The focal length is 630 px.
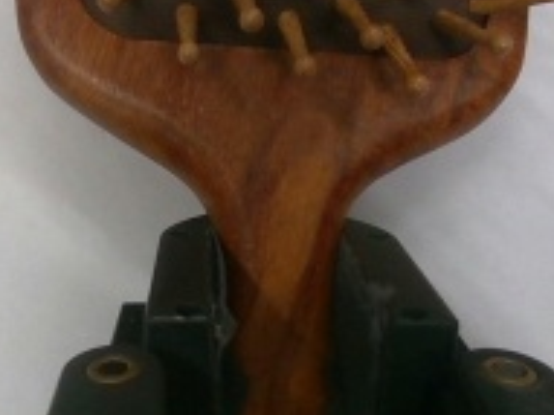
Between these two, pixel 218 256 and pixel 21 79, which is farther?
pixel 21 79

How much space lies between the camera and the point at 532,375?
69 millimetres

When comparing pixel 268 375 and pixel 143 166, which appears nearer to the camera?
pixel 268 375

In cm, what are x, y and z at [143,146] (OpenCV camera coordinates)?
(-1.8, -0.8, 8.2)

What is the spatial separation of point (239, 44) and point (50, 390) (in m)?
0.067

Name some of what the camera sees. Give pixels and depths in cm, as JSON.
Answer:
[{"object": "brush", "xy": [279, 79], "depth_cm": 8.2}]

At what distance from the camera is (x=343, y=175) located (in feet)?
0.273

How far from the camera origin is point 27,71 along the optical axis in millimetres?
117

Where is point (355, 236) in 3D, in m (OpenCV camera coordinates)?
(0.010, 0.004, 0.086)

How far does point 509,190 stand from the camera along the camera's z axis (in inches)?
5.20

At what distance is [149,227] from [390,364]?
5.9 centimetres

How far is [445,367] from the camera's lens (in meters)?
0.070

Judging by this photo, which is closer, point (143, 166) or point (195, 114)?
point (195, 114)

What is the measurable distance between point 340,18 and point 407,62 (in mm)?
10

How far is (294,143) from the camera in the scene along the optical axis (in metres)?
0.082

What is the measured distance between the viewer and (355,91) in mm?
83

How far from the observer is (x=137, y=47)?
80 millimetres
